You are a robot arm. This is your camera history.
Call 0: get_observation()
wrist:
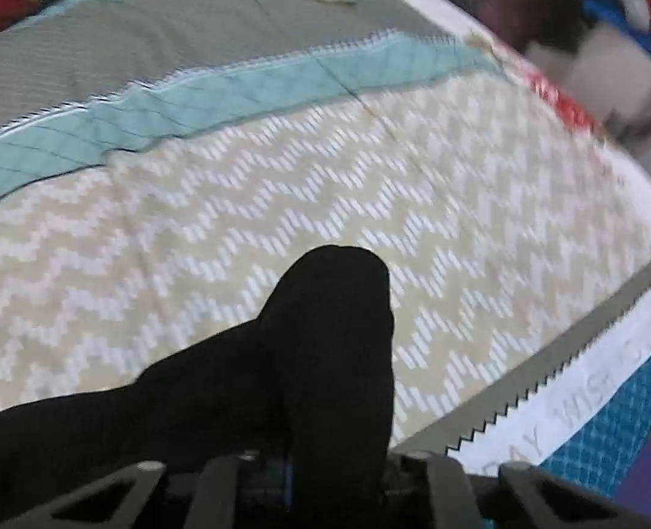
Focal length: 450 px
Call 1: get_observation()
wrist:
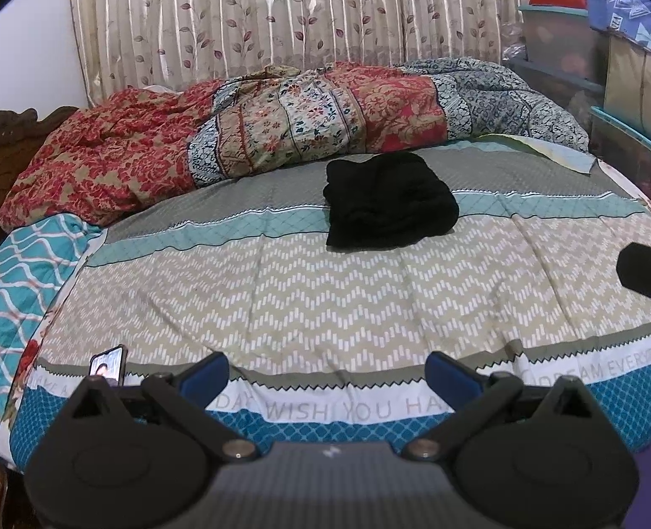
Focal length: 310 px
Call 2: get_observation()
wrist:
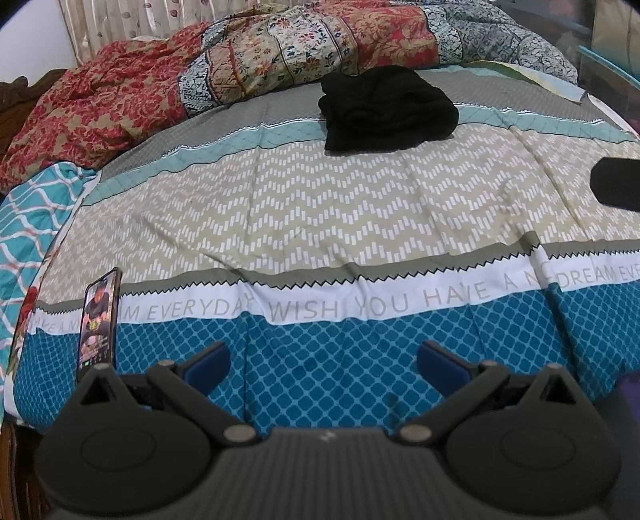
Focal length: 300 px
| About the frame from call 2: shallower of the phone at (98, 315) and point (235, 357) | Point (235, 357) |
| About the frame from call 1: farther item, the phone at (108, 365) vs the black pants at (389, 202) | The black pants |
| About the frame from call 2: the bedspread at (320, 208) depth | 34.3 centimeters |
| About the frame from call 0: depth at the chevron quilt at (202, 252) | 23.6 centimeters |
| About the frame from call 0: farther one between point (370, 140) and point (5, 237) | Point (370, 140) |
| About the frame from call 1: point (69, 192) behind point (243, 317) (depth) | 25.3 centimeters |
